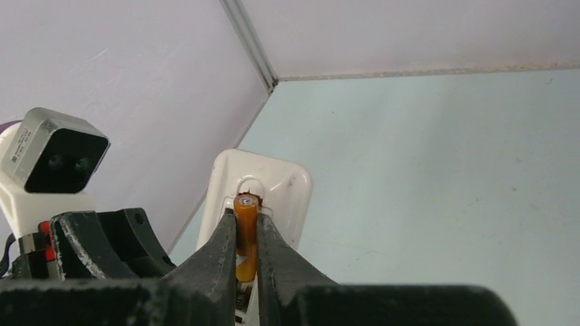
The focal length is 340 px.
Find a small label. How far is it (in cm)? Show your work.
Position in the image: (21, 142)
Opposite edges: (12, 160), (28, 129)
Apparent size = sqrt((28 - 12)**2 + (160 - 129)**2) = 35 px
True size ~ 1.9 cm
Depth = focal length * true size / apparent size = 340 * 1.9 / 35 = 18.5 cm
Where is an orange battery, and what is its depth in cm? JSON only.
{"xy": [247, 201], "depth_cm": 14.0}
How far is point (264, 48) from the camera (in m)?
0.863
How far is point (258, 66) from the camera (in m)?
0.900
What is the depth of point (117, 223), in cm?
20.6
